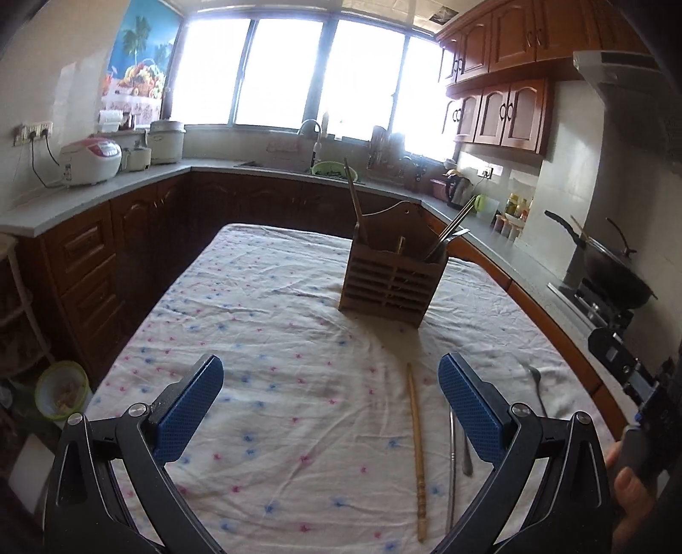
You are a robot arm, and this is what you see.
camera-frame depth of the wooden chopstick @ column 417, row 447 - 22.6 centimetres
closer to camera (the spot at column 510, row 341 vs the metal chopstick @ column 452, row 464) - the metal chopstick @ column 452, row 464
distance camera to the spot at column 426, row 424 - 25.7 centimetres
